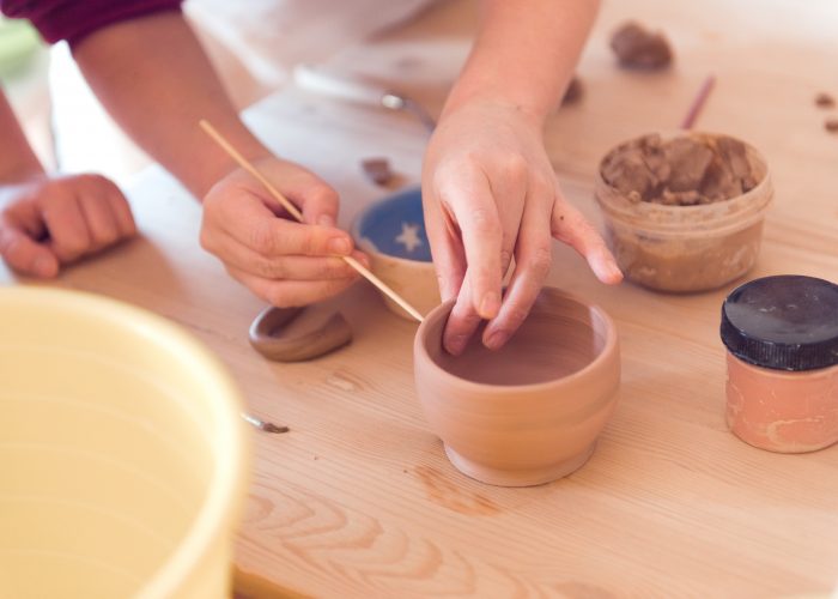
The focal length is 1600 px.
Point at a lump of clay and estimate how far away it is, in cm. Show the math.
Pixel: (681, 169)
Opposite edges: (601, 169), (759, 169)
Size in the image = 759 - 601 = 158 px
Physical size: about 8.8 cm
Distance = focal length * physical size / size in the image = 1600 * 8.8 / 158 = 89.1 cm
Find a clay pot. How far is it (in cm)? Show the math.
Pixel: (521, 393)
Opposite edges: (432, 427), (619, 355)
Size in the image = sqrt((619 - 432)^2 + (427 - 355)^2) = 200 px
Physical size: about 9.6 cm
Distance = focal length * physical size / size in the image = 1600 * 9.6 / 200 = 76.8 cm
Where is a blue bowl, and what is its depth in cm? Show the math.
Pixel: (399, 249)
Opposite edges: (383, 199), (421, 313)
Size in the image = sqrt((421 - 383)^2 + (313 - 199)^2) = 120 px
Physical size: about 7.1 cm
Distance = focal length * physical size / size in the image = 1600 * 7.1 / 120 = 94.7 cm
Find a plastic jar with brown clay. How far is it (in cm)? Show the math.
Pixel: (684, 209)
Opposite edges: (599, 204), (765, 211)
Size in the image = sqrt((765 - 599)^2 + (211 - 204)^2) = 166 px
Physical size: about 9.2 cm
Distance = focal length * physical size / size in the image = 1600 * 9.2 / 166 = 88.7 cm
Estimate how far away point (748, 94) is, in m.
1.089
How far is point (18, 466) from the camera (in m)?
0.698
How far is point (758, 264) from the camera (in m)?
0.915
